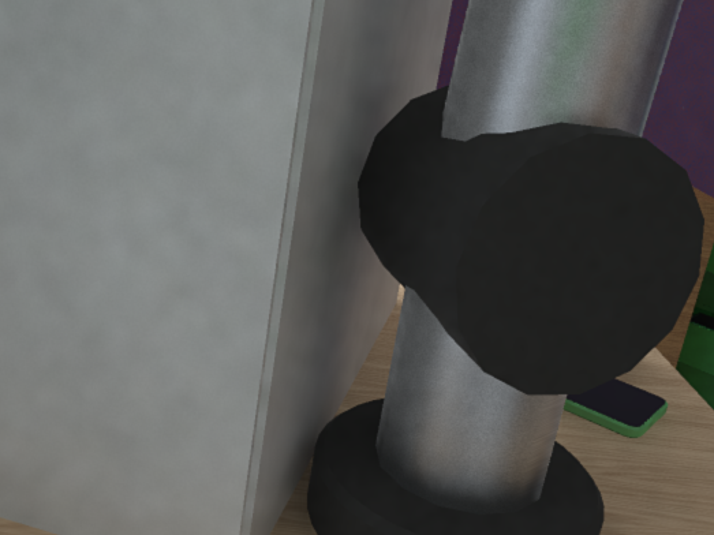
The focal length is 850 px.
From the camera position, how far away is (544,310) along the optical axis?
32.5 cm

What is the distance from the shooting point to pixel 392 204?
0.368 metres

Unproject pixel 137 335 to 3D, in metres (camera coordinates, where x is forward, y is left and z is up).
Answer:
(0.334, 0.087, -0.027)

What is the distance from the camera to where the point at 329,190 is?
0.358 metres

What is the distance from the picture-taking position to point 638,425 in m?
0.547

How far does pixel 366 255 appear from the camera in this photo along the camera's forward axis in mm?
496

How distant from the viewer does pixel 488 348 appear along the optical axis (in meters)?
0.324

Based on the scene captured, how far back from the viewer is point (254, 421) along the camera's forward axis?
1.092 feet

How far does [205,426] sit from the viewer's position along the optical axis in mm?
339

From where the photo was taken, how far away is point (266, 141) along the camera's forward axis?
0.299 m

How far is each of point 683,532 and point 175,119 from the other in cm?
34.2

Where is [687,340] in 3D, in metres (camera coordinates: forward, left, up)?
(2.160, -0.839, -0.185)

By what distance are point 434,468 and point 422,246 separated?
0.105 metres

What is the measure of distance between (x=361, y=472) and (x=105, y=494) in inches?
4.47

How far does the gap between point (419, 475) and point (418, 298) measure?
0.264 feet

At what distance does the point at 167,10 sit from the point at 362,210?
0.490ft

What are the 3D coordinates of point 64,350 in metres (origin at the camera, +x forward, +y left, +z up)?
(0.343, 0.119, -0.034)
